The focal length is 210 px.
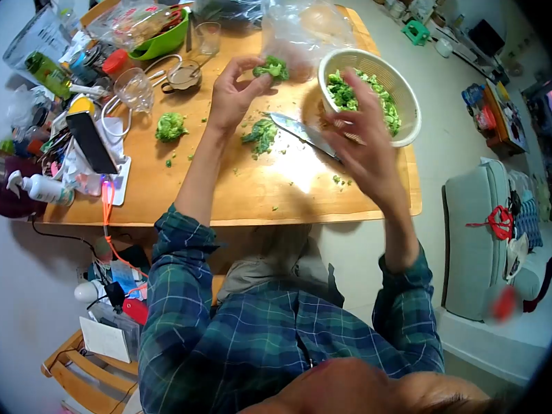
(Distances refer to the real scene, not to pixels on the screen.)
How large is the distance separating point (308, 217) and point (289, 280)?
0.214m

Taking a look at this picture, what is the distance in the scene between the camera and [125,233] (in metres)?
0.909

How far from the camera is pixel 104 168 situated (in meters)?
0.322

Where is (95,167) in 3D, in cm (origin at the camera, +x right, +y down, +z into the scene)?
(-37.0, -8.1, 31.7)

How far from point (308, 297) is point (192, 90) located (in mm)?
523

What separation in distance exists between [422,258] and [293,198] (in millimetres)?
268

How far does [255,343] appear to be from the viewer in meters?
0.252

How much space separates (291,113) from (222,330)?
42.0cm

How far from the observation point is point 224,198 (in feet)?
1.276

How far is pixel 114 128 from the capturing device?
13.40 inches

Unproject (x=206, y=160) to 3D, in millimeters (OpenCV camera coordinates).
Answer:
(-102, -69, 299)

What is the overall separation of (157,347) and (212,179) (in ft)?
0.841

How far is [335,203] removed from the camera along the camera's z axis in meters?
0.411

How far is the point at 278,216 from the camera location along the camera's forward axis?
39.7 cm

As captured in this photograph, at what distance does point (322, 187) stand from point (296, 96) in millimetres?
211

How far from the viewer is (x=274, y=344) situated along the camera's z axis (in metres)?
0.263

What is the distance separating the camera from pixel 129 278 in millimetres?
586

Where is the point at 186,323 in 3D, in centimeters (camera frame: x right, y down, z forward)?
(-11.2, 15.2, 22.7)

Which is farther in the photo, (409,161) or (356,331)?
(409,161)
